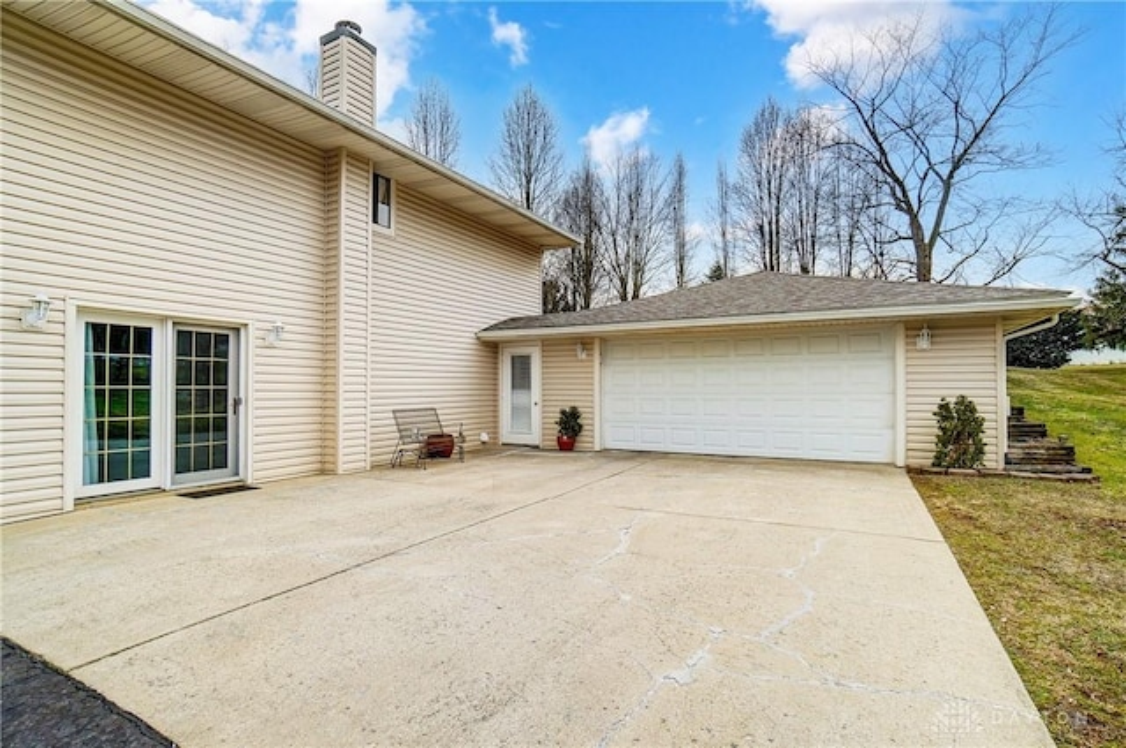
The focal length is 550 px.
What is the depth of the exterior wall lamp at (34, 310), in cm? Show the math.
Edges: (37, 295), (37, 329)
Physical span: about 31.0 cm
Span in pixels = 329 - 295 = 34 px
Depth = focal length * physical span / span in pixels = 550 * 31.0 / 34 = 501.5 cm
